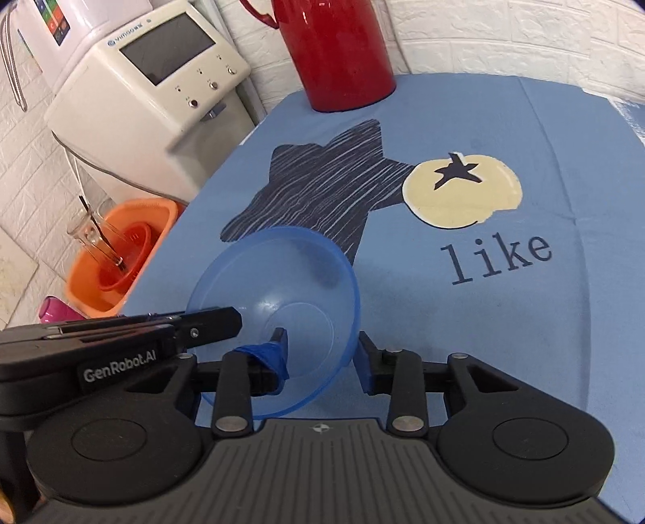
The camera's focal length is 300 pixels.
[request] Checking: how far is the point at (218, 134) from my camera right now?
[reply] 51.4 cm
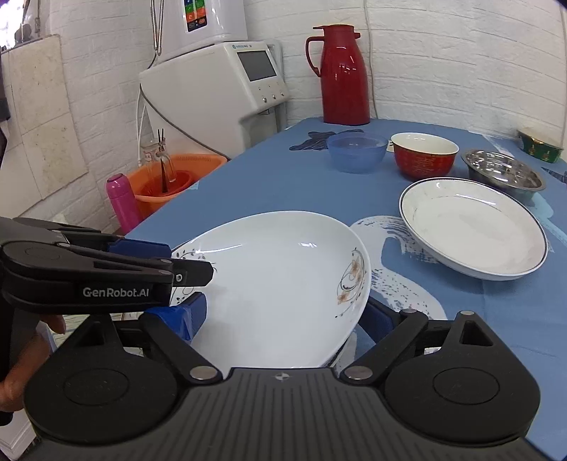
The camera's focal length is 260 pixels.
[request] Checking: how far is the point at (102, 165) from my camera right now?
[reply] 74.8 cm
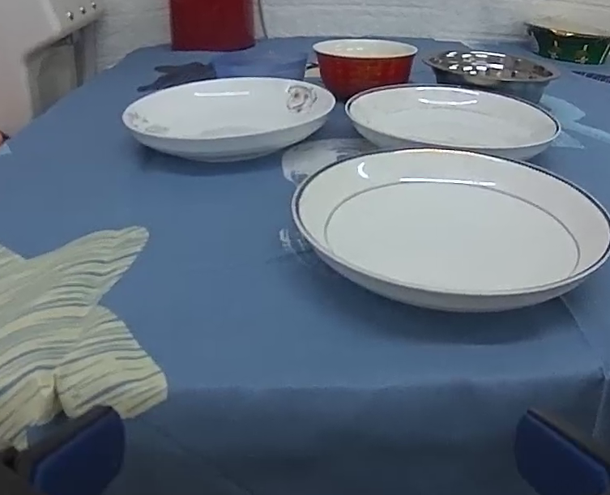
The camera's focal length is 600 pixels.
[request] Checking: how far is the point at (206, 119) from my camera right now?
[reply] 54.4 cm
